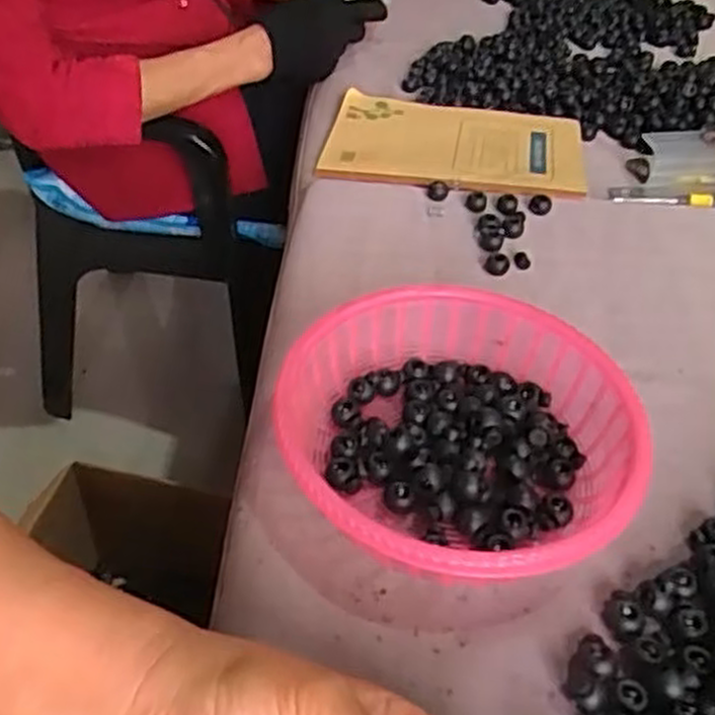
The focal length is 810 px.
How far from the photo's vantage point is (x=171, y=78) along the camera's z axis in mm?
758

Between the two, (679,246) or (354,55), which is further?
(354,55)

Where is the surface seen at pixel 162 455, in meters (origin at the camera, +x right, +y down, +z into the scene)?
(-0.278, 0.138, 1.149)

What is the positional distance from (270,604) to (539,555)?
121 mm

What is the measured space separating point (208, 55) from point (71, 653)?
61.5 cm

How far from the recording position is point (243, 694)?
27.3 centimetres

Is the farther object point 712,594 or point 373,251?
point 373,251

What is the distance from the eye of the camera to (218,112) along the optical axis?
2.784 feet

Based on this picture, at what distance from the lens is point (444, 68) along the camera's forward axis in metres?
0.80

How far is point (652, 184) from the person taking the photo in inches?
26.47

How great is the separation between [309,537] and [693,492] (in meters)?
0.20

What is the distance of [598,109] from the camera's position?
0.76m

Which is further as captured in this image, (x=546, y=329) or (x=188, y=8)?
(x=188, y=8)

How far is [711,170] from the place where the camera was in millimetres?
676

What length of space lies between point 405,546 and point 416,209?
0.33 m

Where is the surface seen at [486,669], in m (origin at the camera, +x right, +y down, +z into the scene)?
(0.053, 0.129, 0.355)

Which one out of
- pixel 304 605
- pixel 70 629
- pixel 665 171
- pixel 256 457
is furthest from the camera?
pixel 665 171

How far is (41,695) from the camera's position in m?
0.29

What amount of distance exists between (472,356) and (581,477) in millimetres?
88

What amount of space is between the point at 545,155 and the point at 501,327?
278 millimetres

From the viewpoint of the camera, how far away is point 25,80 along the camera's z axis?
0.67 metres

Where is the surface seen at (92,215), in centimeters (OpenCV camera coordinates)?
(-31.4, -16.9, 92.9)

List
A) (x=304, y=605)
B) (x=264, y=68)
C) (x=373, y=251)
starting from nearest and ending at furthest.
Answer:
(x=304, y=605), (x=373, y=251), (x=264, y=68)
